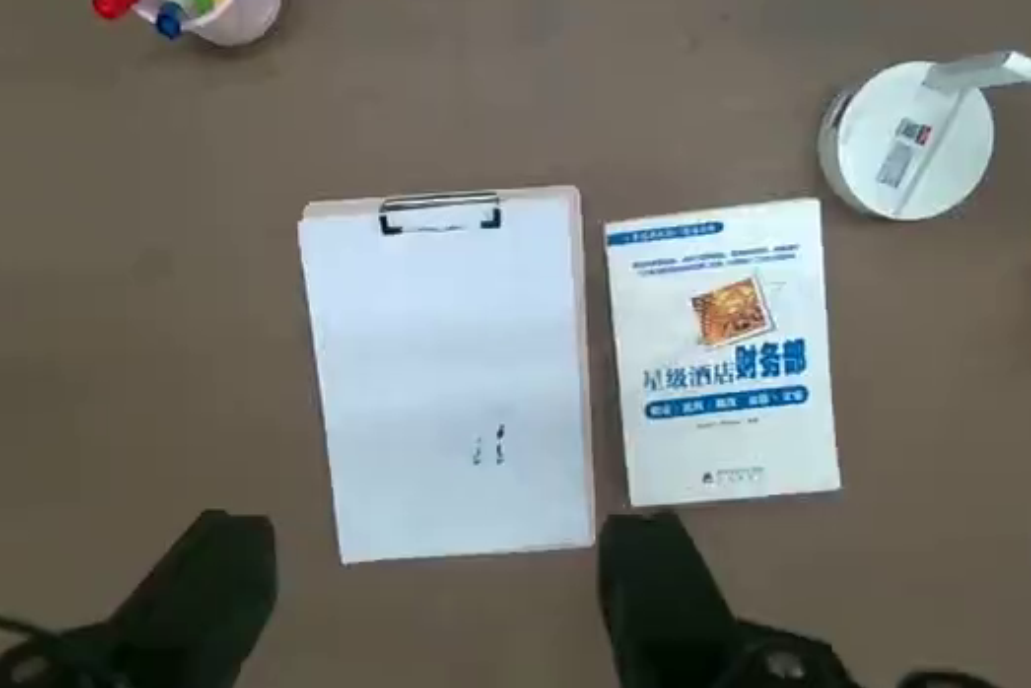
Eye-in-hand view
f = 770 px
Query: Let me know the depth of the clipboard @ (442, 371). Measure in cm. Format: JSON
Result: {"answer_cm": 62.8}
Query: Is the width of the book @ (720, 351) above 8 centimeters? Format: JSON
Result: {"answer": true}
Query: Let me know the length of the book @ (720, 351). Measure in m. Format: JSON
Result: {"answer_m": 0.244}
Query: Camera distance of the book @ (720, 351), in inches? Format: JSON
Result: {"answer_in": 24.2}
